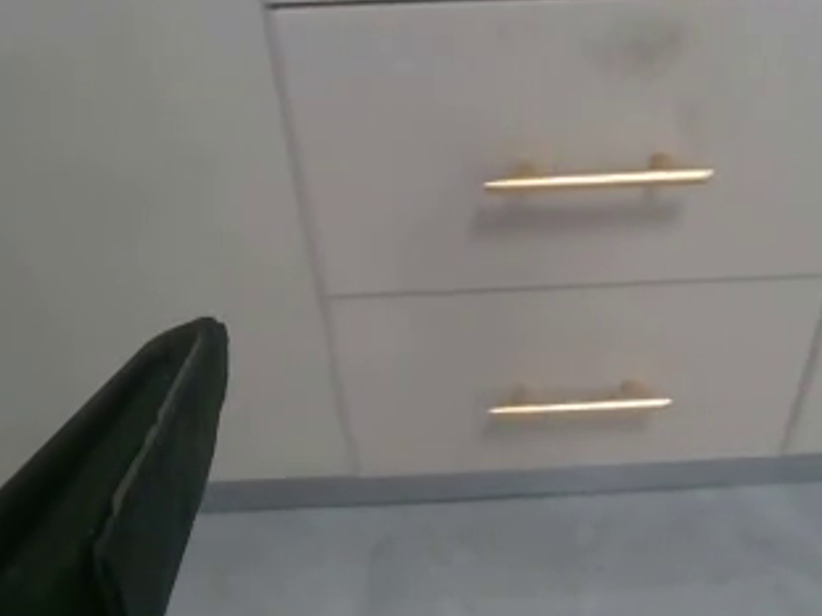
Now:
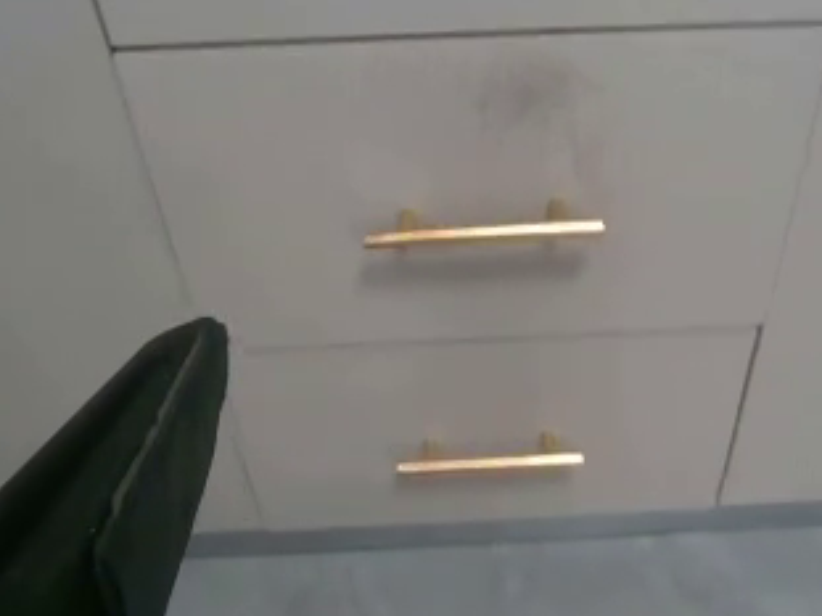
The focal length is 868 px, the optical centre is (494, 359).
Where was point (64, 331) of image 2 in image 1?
[195, 273]
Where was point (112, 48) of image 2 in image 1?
[269, 6]
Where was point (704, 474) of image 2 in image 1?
[773, 424]
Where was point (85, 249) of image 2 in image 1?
[224, 193]
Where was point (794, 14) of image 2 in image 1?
out of view
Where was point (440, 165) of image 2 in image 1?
[556, 116]
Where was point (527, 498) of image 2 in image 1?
[605, 446]
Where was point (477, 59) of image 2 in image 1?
[599, 16]
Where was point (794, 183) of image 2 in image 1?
out of view
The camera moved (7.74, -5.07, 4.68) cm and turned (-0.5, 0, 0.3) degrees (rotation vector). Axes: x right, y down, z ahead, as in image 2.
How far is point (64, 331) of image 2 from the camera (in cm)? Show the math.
Match in image 1: (195, 273)
Lens distortion: small
Without the rotation = (195, 273) rotated by (0.5, 0, -0.3) degrees = (194, 267)
Disparity in x = 194 − 64 = 130 px
Pixels from centre = 194 − 494 = -300 px
Depth = (focal length × move right − pixels from centre × move ahead) / disparity = (868 × 7.74 − (-300) × 4.68) / 130 = (6718.32 − (-1404)) / 130 = 8122.32 / 130 = 62.5 cm
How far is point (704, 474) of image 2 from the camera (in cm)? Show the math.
Match in image 1: (773, 424)
Lens distortion: small
Without the rotation = (773, 424) rotated by (0.5, 0, -0.3) degrees = (773, 415)
Disparity in x = 773 − 704 = 69 px
Pixels from centre = 773 − 494 = 279 px
Depth = (focal length × move right − pixels from centre × move ahead) / disparity = (868 × 7.74 − 279 × 4.68) / 69 = (6718.32 − 1305.72) / 69 = 5412.6 / 69 = 78.4 cm
